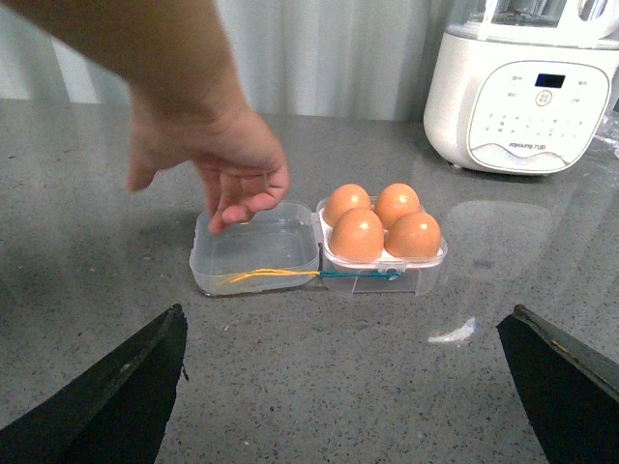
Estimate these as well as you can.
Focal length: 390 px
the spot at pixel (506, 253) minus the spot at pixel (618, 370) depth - 0.30 m
